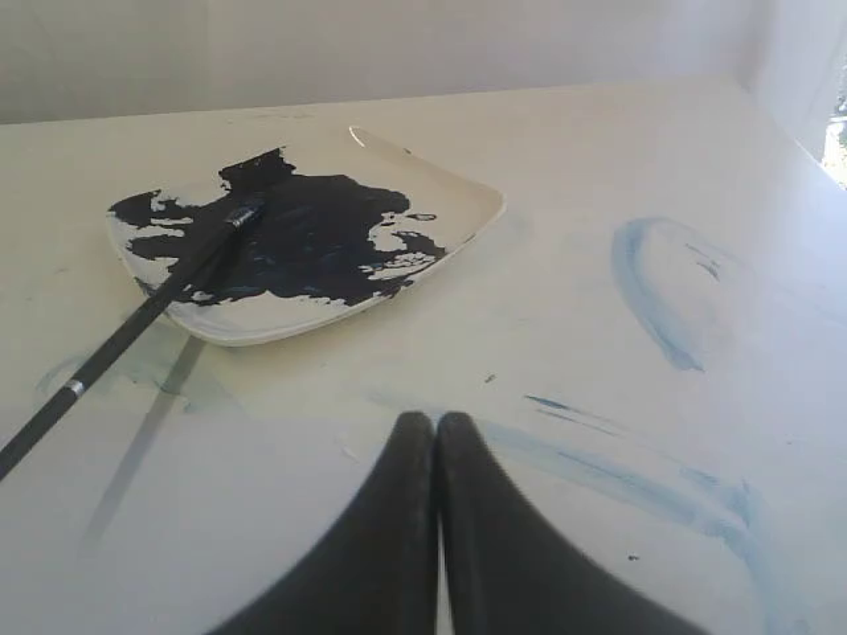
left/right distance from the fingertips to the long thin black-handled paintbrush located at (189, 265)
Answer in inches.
6.3 in left
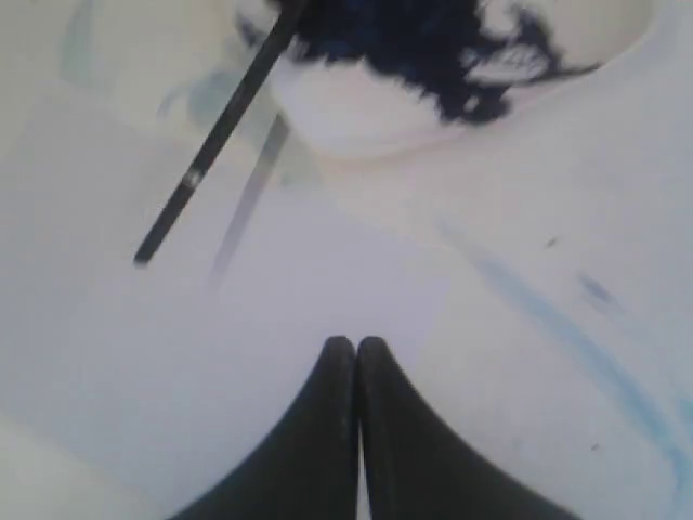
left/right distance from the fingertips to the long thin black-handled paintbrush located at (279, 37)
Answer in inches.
1.6 in left
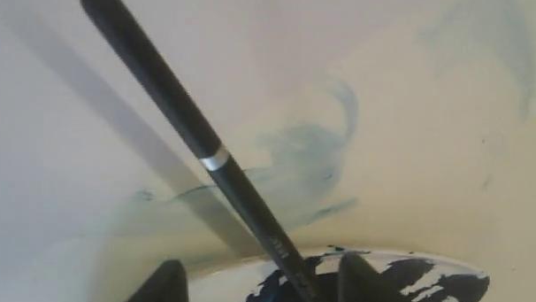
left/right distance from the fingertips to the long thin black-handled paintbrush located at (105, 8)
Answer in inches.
1.4 in left
